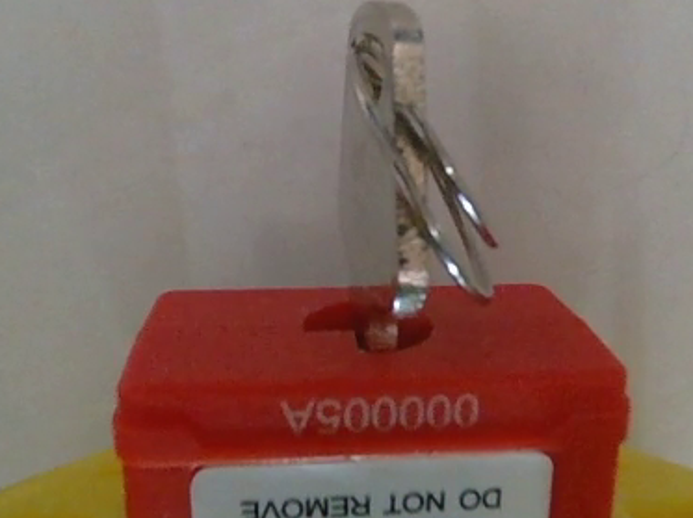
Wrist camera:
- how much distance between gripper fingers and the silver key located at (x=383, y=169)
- Something like 1.8 in.
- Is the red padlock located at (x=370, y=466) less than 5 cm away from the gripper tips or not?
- Yes
